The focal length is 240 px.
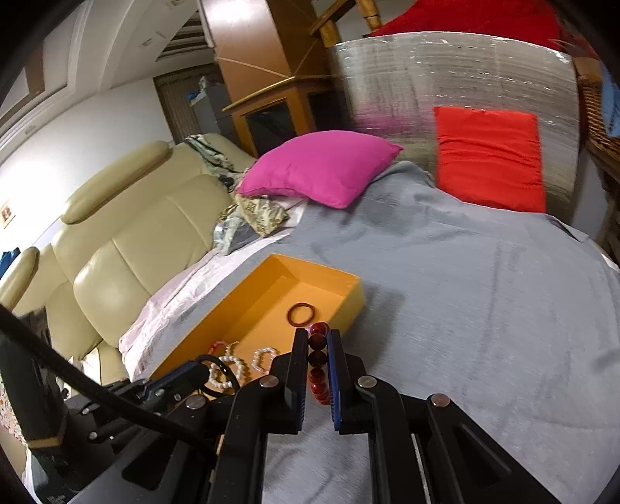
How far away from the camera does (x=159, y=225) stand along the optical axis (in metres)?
0.639

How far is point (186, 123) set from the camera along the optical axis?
328.3cm

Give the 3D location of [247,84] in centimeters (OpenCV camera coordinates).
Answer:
(-29.1, -82.3, 76.8)

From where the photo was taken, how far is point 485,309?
0.303m

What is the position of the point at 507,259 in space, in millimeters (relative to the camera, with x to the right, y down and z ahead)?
(385, -28, 361)

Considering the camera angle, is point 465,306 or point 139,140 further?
point 139,140

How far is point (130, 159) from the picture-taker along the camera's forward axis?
61.0 cm

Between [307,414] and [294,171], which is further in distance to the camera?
[294,171]

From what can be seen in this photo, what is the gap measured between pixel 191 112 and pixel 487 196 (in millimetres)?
4809

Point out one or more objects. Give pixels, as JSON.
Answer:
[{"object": "red bead bracelet", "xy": [318, 360]}]

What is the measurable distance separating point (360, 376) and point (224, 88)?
4.617 metres

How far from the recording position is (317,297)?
1.404ft

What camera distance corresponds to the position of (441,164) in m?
0.656

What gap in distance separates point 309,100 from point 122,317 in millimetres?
1012

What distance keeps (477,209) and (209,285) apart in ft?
2.461

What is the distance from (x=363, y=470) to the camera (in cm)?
19.8

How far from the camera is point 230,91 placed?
82.7 centimetres

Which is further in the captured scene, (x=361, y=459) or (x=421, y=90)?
(x=421, y=90)
